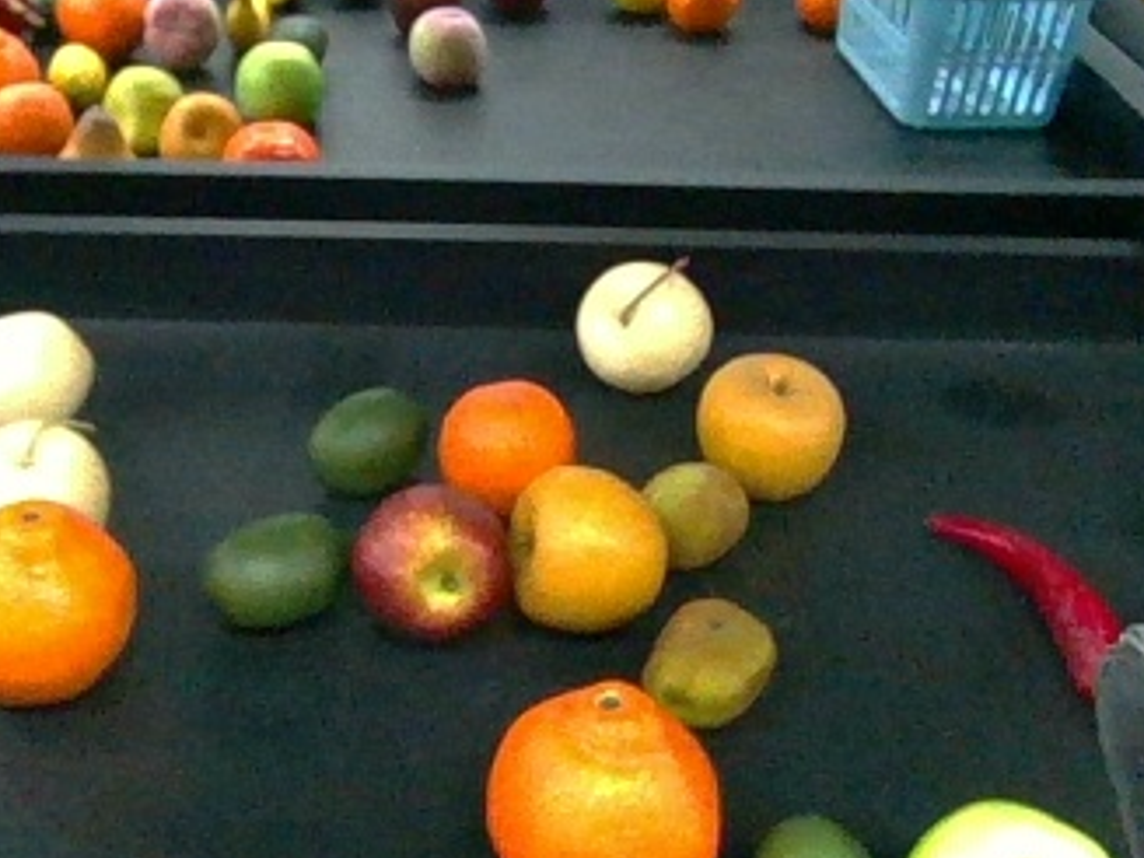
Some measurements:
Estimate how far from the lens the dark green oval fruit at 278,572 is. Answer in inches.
Roughly 27.9 inches.
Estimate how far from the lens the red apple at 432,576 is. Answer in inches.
Roughly 27.1 inches.
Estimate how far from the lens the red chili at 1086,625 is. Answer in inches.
Roughly 27.1 inches.
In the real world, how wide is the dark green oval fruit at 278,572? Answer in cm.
Roughly 7.4 centimeters.
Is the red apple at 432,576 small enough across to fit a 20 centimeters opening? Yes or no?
Yes.
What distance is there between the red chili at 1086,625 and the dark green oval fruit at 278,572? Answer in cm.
Roughly 40.4 centimeters.
